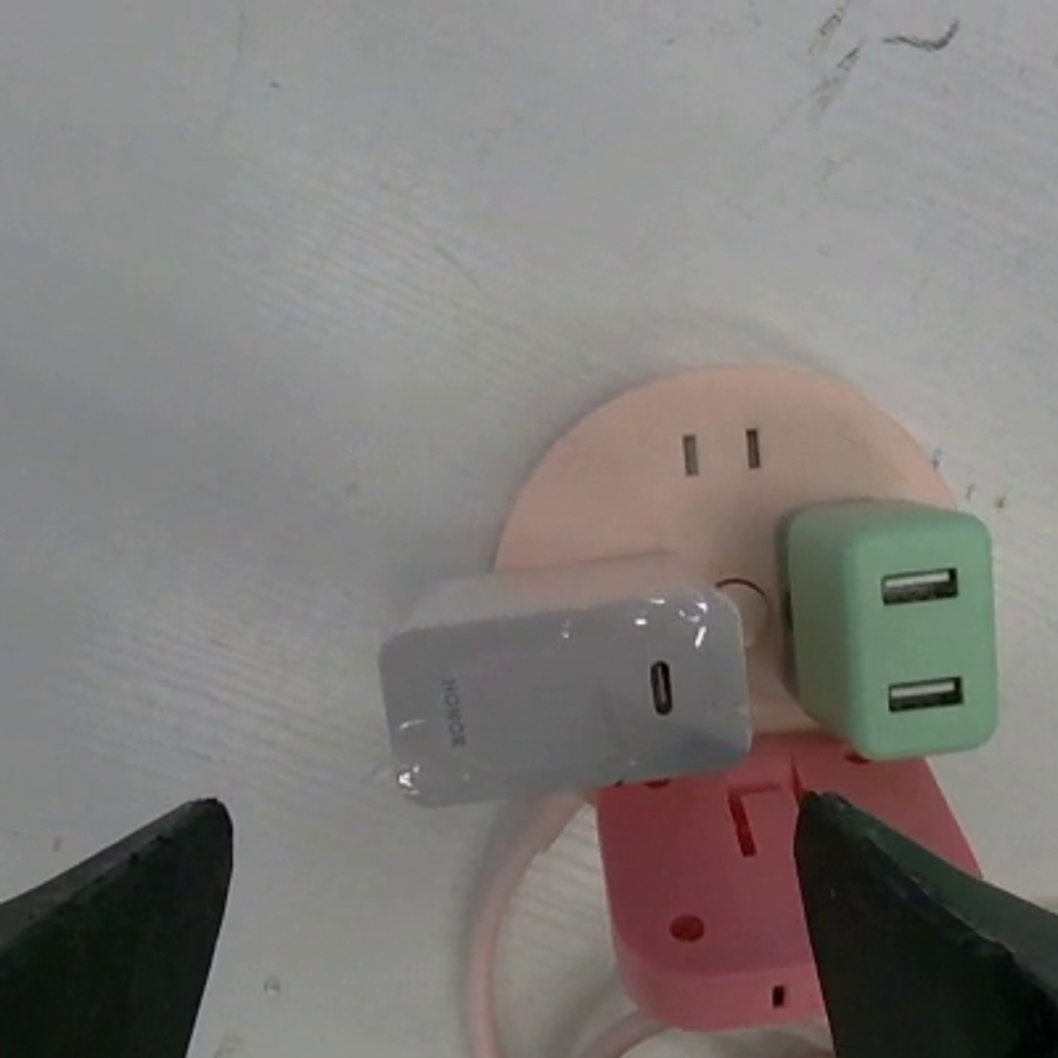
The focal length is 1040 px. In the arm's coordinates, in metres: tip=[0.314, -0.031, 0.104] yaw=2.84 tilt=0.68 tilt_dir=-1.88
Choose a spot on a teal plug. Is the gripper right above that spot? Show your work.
Teal plug: at (887, 580)
Where the gripper would land: (517, 793)
Gap right in the image: about 0.058 m
Gap up in the image: about 0.032 m
Image right, in the arm's axes = (cos(yaw), sin(yaw)) = (cos(2.84), sin(2.84)) = (-0.955, 0.297)
Image up, in the arm's axes = (-sin(yaw), cos(yaw)) = (-0.297, -0.955)
Move = gap right * image right + gap up * image up = 0.058 * (-0.955, 0.297) + 0.032 * (-0.297, -0.955) = (-0.065, -0.013) m
Goal = tip + move = (0.314, -0.031) + (-0.065, -0.013) = (0.249, -0.044) m
Distance to move = sqrt((-0.065)^2 + (-0.013)^2) = 0.066 m
Lined up (within 0.02 m)? 0.066 >= 0.02, so no
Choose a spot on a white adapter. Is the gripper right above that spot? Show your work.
White adapter: at (575, 675)
Where the gripper would land: (517, 793)
Gap right in the image: about 0.008 m
Gap up in the image: about 0.019 m
Image right, in the arm's axes = (cos(yaw), sin(yaw)) = (cos(2.84), sin(2.84)) = (-0.955, 0.297)
Image up, in the arm's axes = (-sin(yaw), cos(yaw)) = (-0.297, -0.955)
Move = gap right * image right + gap up * image up = 0.008 * (-0.955, 0.297) + 0.019 * (-0.297, -0.955) = (-0.013, -0.016) m
Goal = tip + move = (0.314, -0.031) + (-0.013, -0.016) = (0.301, -0.047) m
Distance to move = sqrt((-0.013)^2 + (-0.016)^2) = 0.021 m
Lined up (within 0.02 m)? 0.021 >= 0.02, so no
